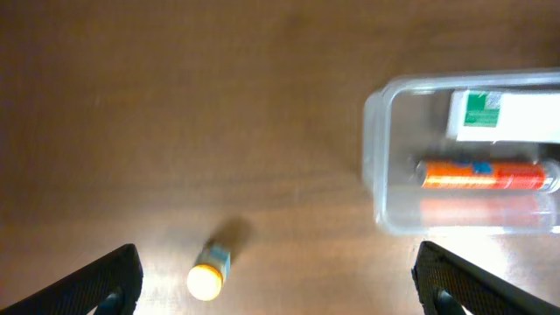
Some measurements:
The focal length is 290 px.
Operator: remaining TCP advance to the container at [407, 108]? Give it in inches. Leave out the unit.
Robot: 9.6
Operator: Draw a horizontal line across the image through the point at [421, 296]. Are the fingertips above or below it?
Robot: above
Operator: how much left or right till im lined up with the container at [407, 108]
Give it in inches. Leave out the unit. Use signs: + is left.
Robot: -5.6
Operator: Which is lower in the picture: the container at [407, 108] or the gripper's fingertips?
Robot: the gripper's fingertips
